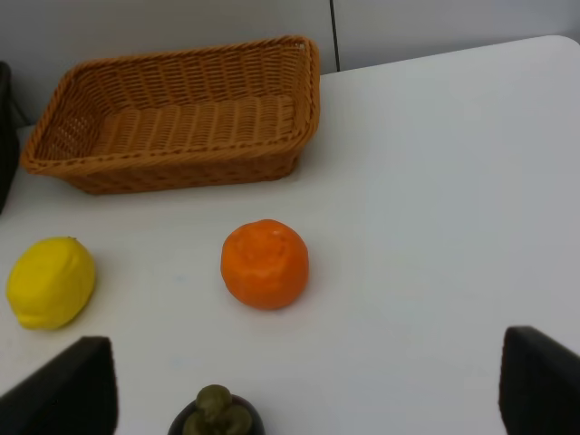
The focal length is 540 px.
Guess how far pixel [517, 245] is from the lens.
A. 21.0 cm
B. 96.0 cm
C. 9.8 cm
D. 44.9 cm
D
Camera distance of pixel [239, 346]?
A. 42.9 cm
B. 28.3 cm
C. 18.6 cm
A
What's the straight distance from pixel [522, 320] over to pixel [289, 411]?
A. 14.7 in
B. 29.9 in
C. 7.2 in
C
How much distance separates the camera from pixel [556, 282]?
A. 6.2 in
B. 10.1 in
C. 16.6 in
C
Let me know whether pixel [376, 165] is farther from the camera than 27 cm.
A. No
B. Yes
B
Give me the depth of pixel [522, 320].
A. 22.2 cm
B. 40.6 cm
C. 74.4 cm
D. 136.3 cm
B
